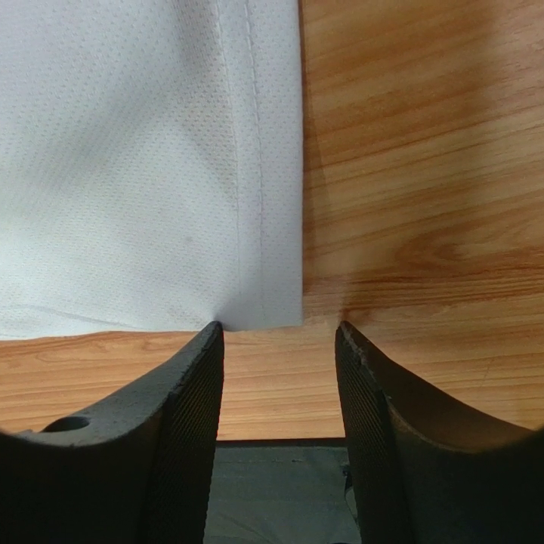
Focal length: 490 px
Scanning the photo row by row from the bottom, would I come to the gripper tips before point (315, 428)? no
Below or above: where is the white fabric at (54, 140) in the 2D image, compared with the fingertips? above
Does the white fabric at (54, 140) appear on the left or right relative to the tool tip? left
